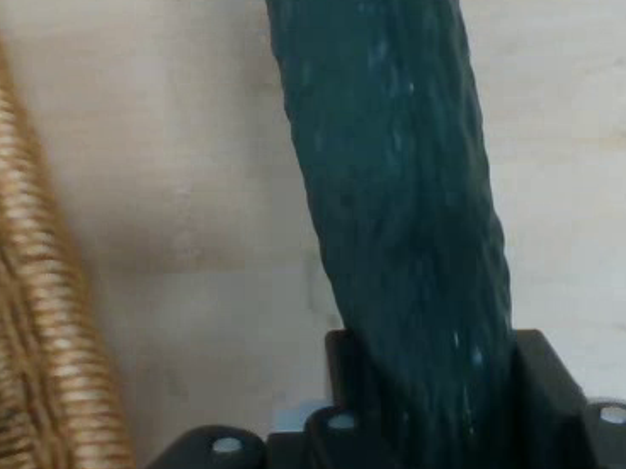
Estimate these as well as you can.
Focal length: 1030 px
i need the depth for the basket near (7, 291)
(A) 44.2 cm
(B) 27.5 cm
B
Distance of the cucumber near (400, 172) from the lens?
(A) 9.9 cm
(B) 30.7 cm
(C) 17.4 cm
(D) 5.6 cm
C
Can you estimate how far the cucumber near (400, 172) is from the basket near (7, 291)?
(A) 14.2 cm
(B) 26.0 cm
A
For this photo, is the point at (113, 418) or the point at (432, 378) closer to the camera?
(A) the point at (432, 378)
(B) the point at (113, 418)
A
What's the front-to-back distance from the point at (582, 420) to the point at (575, 5), relative to the camera?
(A) 7.1 cm
(B) 11.5 cm
(C) 18.6 cm
(D) 4.4 cm
B
distance from camera to the point at (477, 315)?
(A) 17.6 cm
(B) 38.8 cm
A
Tell me the distance from the camera to the point at (276, 340).
(A) 10.2 cm
(B) 16.6 cm
(C) 6.3 cm
(D) 26.7 cm
D
The point at (475, 158) is how far from the camera?
(A) 36.6 cm
(B) 74.6 cm
(C) 17.9 cm
C
